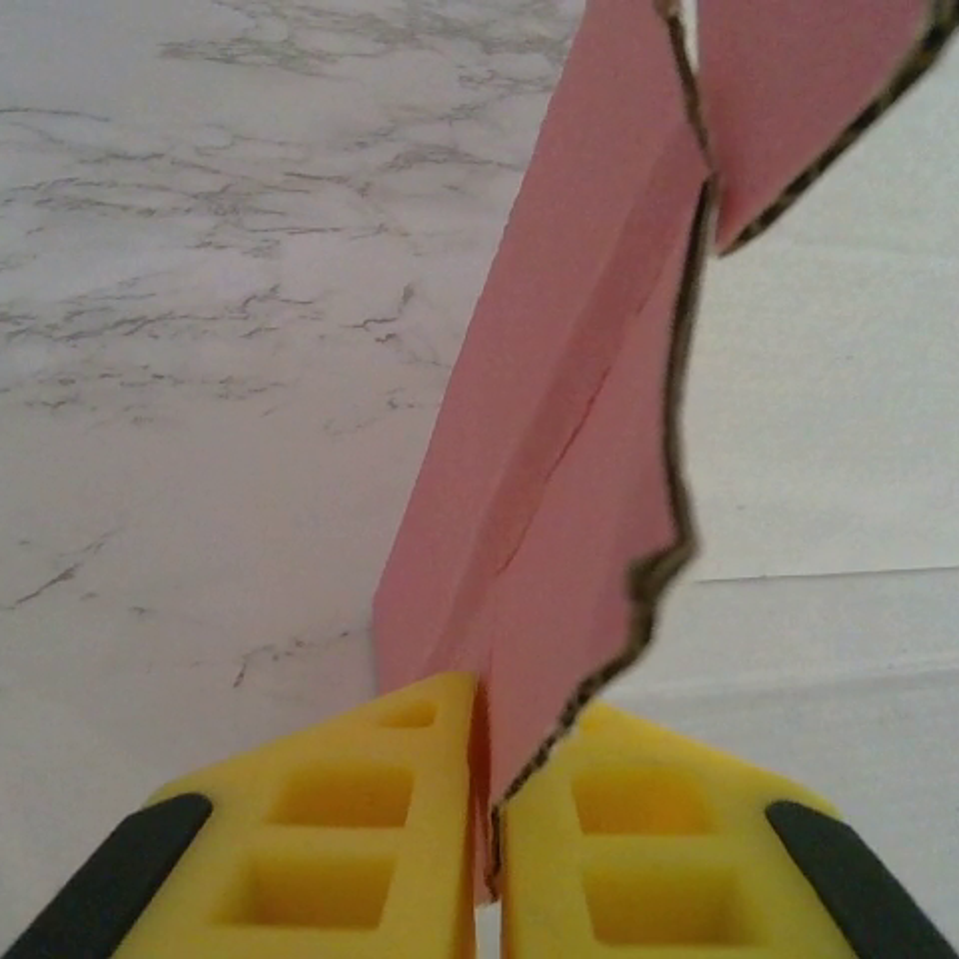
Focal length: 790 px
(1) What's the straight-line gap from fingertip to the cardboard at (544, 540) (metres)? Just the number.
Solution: 0.031
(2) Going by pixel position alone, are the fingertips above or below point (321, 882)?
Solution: above
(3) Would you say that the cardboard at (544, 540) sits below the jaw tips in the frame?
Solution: no
